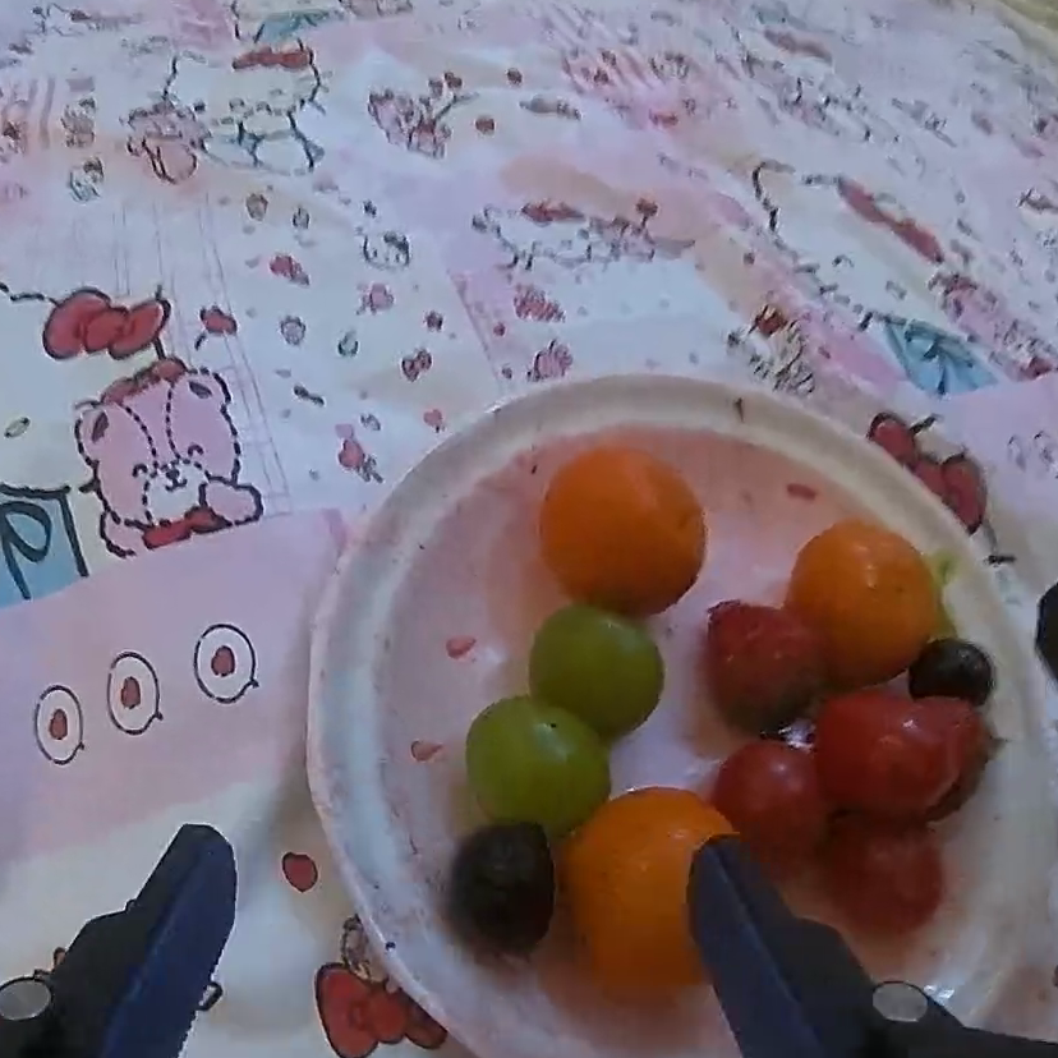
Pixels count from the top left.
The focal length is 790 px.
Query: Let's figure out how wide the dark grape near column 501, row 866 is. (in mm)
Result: 22 mm
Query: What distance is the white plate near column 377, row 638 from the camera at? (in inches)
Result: 6.9 in
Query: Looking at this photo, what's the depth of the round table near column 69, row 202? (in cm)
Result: 23.8 cm
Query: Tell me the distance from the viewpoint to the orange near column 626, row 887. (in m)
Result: 0.142 m
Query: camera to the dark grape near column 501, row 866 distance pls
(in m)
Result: 0.150 m
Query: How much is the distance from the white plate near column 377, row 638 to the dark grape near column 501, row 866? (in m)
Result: 0.058 m
